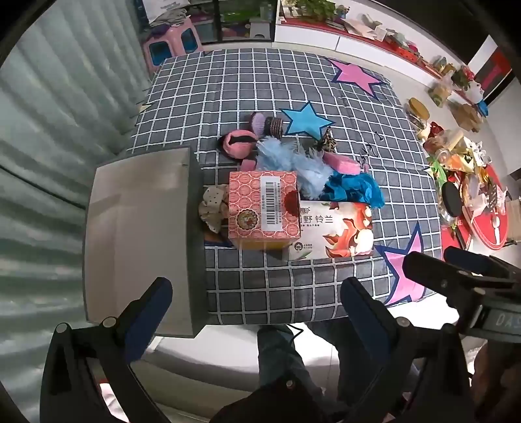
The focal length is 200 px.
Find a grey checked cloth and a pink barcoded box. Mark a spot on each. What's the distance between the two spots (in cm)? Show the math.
Grey checked cloth: pixel (293, 97), depth ≈ 42.0 cm
Pink barcoded box: pixel (262, 208), depth ≈ 20.6 cm
Offset in the image plane ≈ 30.5 cm
Depth offset = 42.0 - 20.6 = 21.4 cm
Total distance = sqrt(offset in the image plane^2 + depth offset^2) = sqrt(30.5^2 + 21.4^2) = 37.3 cm
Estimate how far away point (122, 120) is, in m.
0.896
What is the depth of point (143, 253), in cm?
23.9
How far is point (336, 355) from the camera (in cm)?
76.1
